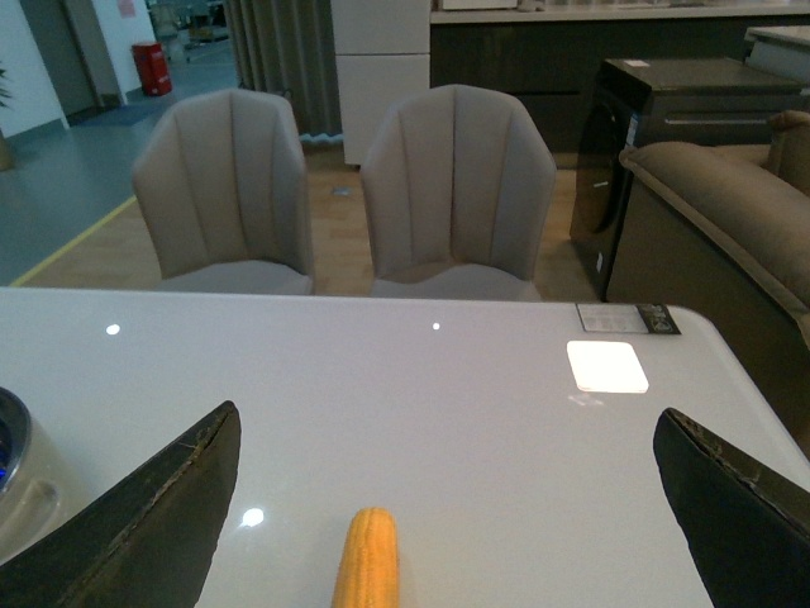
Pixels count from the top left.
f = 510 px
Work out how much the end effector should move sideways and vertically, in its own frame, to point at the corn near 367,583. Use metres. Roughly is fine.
You'd move 0.03 m to the left and 0.27 m down.
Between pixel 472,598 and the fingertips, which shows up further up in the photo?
In the photo, the fingertips appear further up.
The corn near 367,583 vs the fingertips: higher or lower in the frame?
In the frame, the corn near 367,583 appears lower than the fingertips.
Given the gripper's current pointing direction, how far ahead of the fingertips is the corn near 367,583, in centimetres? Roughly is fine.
13 cm forward.
